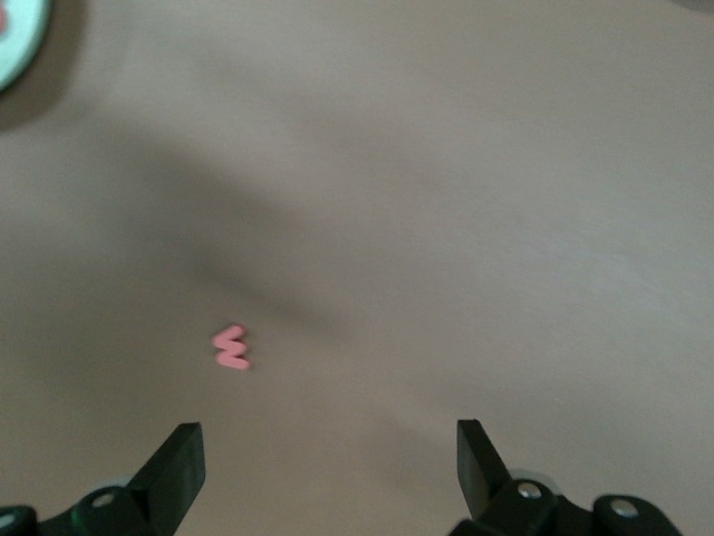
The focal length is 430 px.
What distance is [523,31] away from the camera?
31.3 centimetres

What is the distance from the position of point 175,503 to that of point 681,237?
1.203 ft

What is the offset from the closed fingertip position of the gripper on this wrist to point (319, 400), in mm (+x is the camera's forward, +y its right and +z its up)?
(186, -22, -46)

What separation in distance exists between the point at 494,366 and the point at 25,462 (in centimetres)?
40.8

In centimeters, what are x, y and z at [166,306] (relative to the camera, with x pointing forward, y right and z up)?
(34.9, -15.6, -3.0)

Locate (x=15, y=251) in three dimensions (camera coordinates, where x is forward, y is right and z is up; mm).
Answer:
(352, -284, 15)

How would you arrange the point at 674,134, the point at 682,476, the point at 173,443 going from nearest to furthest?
the point at 173,443
the point at 674,134
the point at 682,476

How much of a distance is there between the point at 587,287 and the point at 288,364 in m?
0.241

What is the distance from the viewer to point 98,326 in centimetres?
35.5

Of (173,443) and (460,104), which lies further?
(460,104)

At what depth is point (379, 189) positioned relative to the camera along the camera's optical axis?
0.330 metres

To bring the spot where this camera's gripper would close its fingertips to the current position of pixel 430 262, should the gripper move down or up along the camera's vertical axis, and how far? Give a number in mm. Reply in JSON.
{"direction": "up", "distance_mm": 65}

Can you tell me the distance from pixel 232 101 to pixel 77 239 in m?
0.169

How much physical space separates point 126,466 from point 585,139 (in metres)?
0.455

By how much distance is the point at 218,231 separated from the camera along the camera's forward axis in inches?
13.40

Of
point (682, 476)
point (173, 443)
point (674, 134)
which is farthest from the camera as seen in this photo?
point (682, 476)

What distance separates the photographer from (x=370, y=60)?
32.1 cm

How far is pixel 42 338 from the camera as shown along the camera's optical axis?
1.176ft

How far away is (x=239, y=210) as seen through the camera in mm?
338

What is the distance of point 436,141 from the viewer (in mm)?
324

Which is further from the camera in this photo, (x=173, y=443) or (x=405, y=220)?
(x=405, y=220)

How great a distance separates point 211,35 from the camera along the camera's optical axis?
1.067 ft

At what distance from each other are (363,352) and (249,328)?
9.3 cm

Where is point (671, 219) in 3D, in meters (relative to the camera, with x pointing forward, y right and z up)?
(0.320, 0.233, 0.038)

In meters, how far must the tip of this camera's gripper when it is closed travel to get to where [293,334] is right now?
0.187

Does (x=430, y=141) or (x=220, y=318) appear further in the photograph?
(x=220, y=318)

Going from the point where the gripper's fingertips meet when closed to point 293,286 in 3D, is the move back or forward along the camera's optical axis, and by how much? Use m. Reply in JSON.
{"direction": "forward", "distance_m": 0.178}
